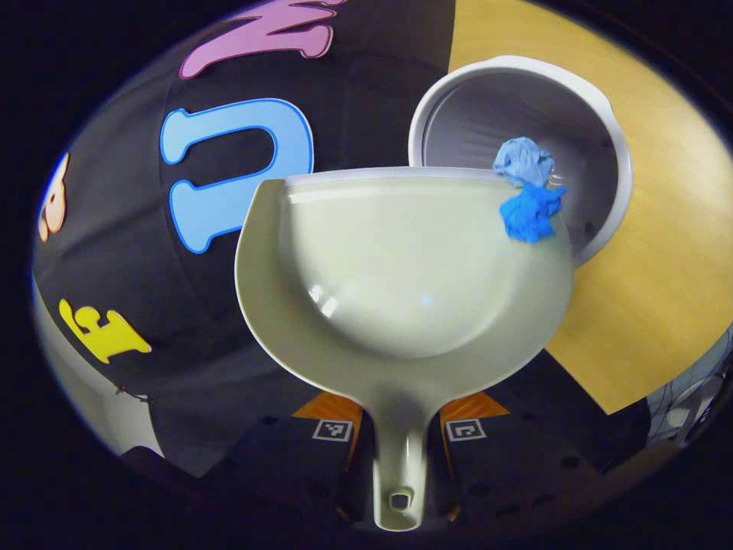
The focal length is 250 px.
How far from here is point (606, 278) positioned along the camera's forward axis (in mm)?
221

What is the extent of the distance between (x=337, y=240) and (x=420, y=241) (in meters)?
0.053

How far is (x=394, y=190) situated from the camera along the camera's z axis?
5.89 inches

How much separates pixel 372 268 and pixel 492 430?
12.1 centimetres

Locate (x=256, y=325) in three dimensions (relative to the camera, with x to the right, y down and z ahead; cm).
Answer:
(-6.0, 3.0, 12.0)

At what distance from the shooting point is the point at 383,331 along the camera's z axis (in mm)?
144

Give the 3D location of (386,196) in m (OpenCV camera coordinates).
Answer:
(0.012, -0.058, 0.151)

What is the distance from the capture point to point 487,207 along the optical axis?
0.458 ft

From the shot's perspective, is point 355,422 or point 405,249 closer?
point 355,422

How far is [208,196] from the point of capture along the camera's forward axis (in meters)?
0.325

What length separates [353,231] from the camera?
15.5cm

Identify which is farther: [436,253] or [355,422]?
[436,253]

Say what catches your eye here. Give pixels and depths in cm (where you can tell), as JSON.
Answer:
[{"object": "garbage bin", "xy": [615, 176]}, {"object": "dustpan", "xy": [398, 268], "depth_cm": 15.0}, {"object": "bench", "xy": [673, 251]}]

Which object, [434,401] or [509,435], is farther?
[434,401]

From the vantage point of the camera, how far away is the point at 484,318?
134 millimetres

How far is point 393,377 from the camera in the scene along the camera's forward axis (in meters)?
0.117

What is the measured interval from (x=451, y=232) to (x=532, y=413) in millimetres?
123

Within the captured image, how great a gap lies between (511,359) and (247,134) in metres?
0.431
